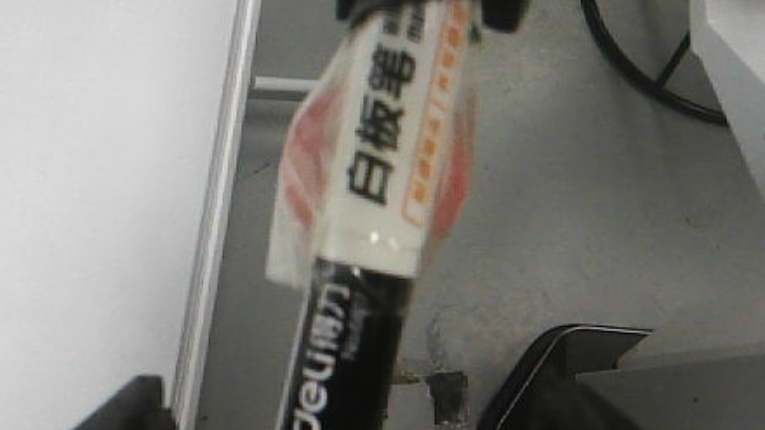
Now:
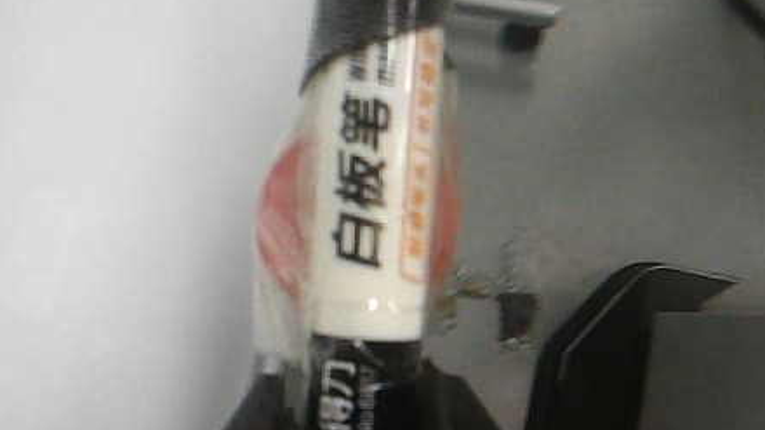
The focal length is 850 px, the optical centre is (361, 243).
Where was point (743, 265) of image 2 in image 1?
[652, 317]
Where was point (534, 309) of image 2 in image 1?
[464, 386]
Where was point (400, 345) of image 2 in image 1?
moved
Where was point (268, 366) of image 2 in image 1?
moved
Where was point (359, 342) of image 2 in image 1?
moved
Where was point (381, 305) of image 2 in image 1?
moved
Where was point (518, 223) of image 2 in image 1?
[441, 298]
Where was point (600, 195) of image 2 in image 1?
[517, 263]
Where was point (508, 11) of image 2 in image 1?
hidden
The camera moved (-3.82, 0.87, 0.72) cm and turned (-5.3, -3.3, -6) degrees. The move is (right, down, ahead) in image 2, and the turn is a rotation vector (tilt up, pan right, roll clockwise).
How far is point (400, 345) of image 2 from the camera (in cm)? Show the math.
Match in image 1: it moved, so can't triangulate
Depth ≈ 11.3 cm
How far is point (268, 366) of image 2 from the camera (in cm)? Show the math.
Match in image 1: it moved, so can't triangulate
Depth ≈ 12.3 cm
